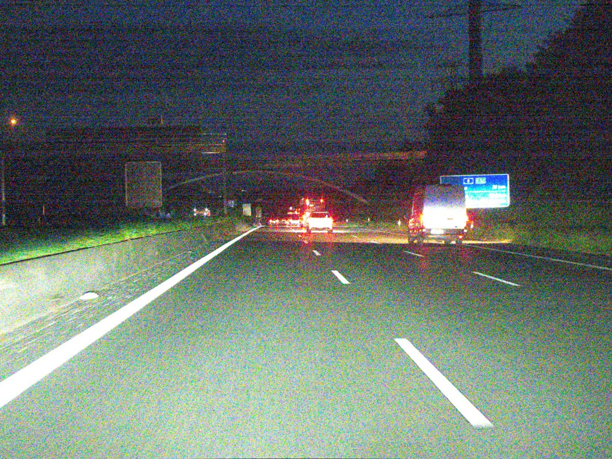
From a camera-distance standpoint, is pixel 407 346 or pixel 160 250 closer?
pixel 407 346

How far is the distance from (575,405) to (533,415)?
59 cm

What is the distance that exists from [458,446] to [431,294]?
50.6 ft

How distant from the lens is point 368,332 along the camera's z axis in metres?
16.4

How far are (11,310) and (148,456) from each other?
8.37 m

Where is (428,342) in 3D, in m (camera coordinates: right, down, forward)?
(1.42, 1.30, 15.20)

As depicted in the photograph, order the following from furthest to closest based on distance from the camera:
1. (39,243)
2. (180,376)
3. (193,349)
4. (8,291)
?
(39,243) → (8,291) → (193,349) → (180,376)

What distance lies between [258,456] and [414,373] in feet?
13.8

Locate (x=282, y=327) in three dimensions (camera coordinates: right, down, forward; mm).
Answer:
(-309, 1258, 16930)

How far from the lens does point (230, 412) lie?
987 cm

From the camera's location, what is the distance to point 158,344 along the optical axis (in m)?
14.7

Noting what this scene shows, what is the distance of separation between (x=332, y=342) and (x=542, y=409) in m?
5.18

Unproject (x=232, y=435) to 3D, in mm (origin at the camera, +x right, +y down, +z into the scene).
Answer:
(-491, 1375, 8788)

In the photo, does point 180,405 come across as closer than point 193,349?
Yes

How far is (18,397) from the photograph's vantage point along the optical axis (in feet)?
34.4

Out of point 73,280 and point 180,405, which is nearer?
point 180,405

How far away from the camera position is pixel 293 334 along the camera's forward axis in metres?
15.9

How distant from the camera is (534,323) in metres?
17.9

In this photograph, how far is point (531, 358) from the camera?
13.6 metres

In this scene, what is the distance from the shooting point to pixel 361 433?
8.91m

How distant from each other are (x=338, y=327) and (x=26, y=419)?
7.98 metres

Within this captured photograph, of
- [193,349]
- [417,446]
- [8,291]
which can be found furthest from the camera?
[8,291]

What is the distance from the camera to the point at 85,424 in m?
9.27
